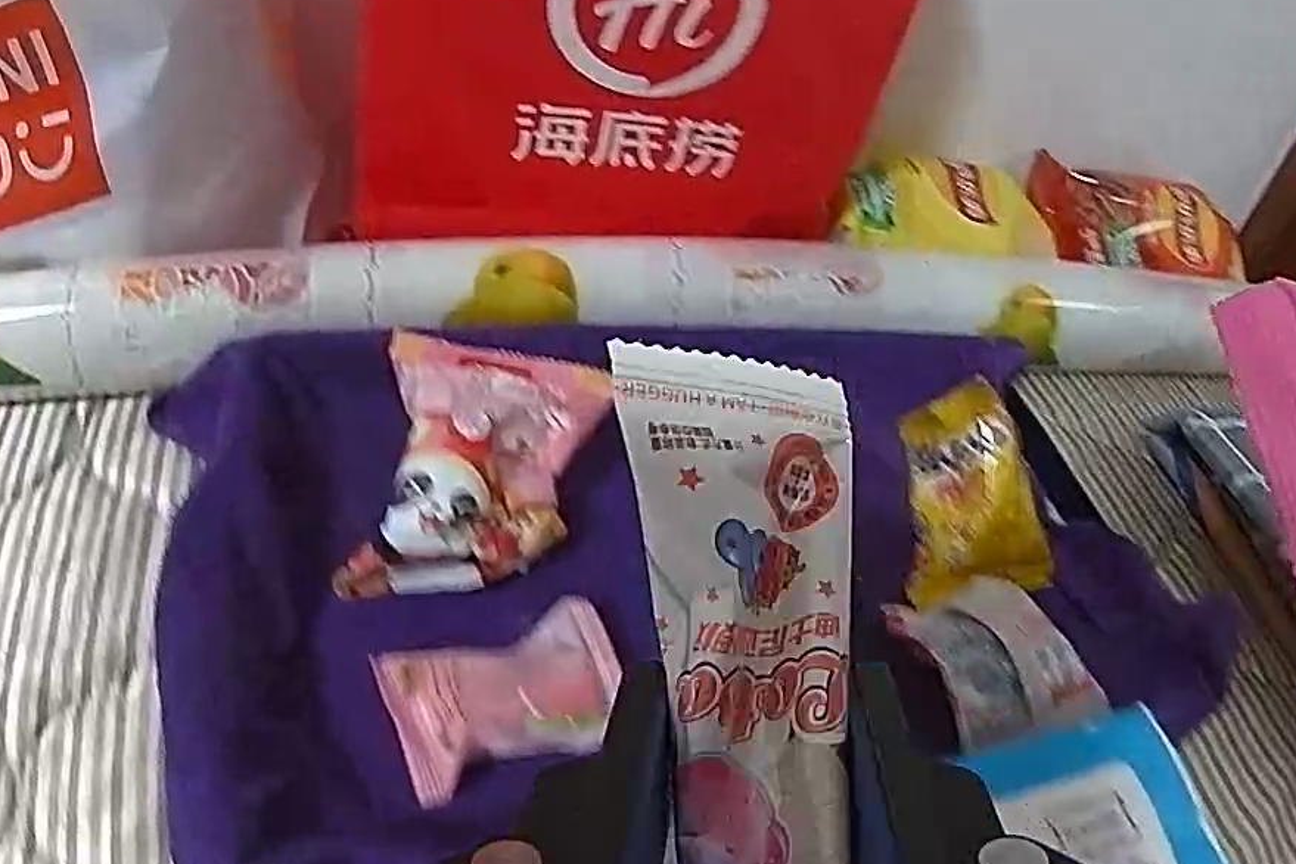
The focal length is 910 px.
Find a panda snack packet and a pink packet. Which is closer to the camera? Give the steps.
Panda snack packet: at (493, 423), depth ≈ 28.2 cm
Pink packet: at (534, 696), depth ≈ 24.2 cm
Compare the depths: 24.2 < 28.2
Closer: pink packet
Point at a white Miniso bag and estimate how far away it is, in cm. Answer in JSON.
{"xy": [124, 11], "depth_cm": 22.5}
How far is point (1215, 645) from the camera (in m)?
0.31
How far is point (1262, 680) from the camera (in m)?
0.37
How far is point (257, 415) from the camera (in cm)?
27.6
